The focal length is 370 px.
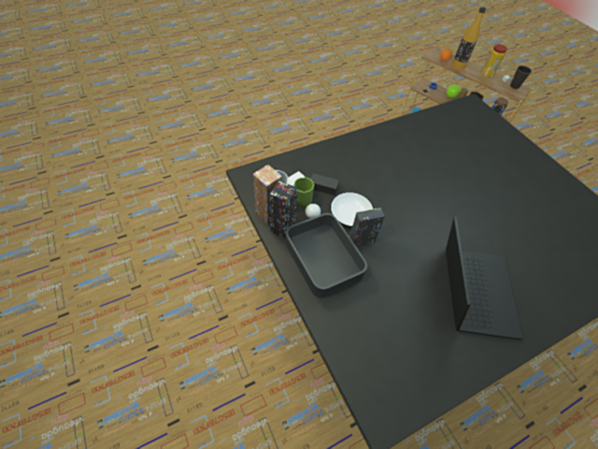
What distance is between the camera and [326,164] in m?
1.588

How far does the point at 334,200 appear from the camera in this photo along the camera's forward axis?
4.683 feet

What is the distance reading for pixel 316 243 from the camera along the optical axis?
1.347 meters

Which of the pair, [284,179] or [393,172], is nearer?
[284,179]

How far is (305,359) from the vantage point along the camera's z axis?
191.0cm

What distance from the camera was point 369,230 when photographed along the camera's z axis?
1280 mm

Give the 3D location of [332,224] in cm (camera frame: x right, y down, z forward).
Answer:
(12.2, 0.2, 137.9)

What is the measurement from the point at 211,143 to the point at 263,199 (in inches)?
66.49

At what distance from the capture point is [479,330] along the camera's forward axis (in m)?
1.177

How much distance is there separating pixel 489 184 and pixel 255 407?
4.761ft

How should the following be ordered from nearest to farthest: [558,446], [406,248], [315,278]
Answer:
[315,278]
[406,248]
[558,446]

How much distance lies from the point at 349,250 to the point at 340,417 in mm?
934

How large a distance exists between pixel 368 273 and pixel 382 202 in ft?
1.088

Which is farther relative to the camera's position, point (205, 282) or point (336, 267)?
point (205, 282)

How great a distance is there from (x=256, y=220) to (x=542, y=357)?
171.7 cm

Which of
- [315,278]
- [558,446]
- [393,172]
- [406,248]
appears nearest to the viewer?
[315,278]

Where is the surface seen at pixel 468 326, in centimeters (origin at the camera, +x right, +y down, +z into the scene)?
(53.6, 32.3, 118.2)

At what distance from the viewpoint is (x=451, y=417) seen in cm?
178.6

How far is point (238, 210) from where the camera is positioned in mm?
2449

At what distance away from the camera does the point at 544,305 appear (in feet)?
4.111

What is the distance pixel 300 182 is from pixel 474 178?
752mm

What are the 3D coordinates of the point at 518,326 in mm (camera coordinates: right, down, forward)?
(698, 326, 1191)
